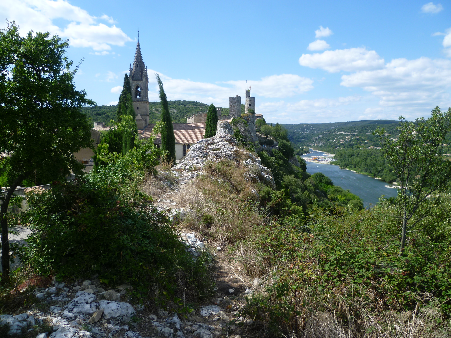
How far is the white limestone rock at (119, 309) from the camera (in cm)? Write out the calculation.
Edge pixels: (99, 308), (135, 312)
Actual size ≈ 33.6 cm
Size in pixels = √((135 - 99)² + (312 - 308)²) = 36 px
Focal length ≈ 260 px
Depth = focal length × actual size / size in pixels = 260 × 33.6 / 36 = 242.7 cm
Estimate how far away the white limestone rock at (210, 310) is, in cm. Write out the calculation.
Edge pixels: (200, 312), (220, 308)
Actual size ≈ 24.8 cm
Size in pixels = √((220 - 200)² + (312 - 308)²) = 20 px
Depth = focal length × actual size / size in pixels = 260 × 24.8 / 20 = 322.4 cm
